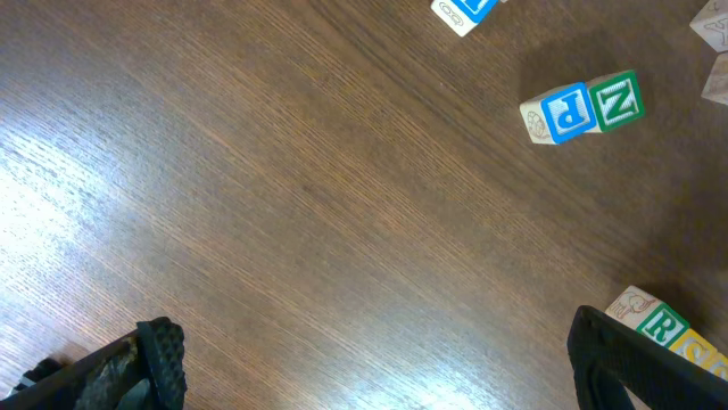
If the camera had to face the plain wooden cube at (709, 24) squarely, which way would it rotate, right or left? Right.
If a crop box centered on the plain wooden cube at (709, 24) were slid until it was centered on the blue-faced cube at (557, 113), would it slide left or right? Left.
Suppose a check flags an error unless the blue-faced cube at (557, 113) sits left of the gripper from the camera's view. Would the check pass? No.
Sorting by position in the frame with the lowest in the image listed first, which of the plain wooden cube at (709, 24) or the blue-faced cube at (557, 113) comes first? The blue-faced cube.
